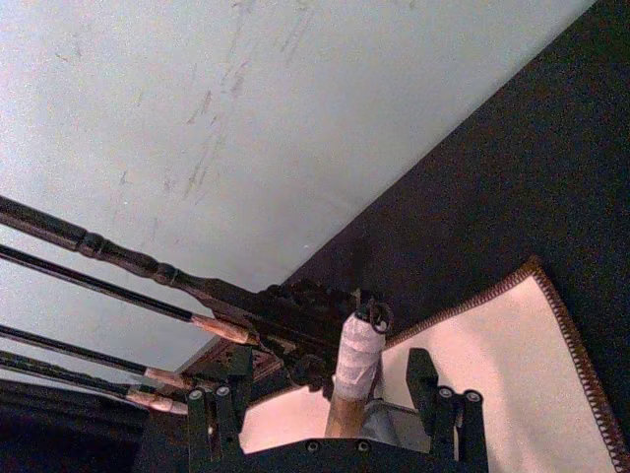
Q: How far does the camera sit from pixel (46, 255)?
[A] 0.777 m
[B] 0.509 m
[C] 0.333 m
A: B
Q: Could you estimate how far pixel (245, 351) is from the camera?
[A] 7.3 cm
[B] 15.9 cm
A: B
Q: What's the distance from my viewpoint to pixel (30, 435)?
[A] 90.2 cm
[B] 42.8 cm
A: A
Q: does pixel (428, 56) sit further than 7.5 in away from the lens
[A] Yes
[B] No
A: A
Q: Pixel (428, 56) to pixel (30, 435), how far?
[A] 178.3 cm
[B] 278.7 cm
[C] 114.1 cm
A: C
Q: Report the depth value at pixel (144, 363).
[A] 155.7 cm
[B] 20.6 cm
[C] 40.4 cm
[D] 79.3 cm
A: D
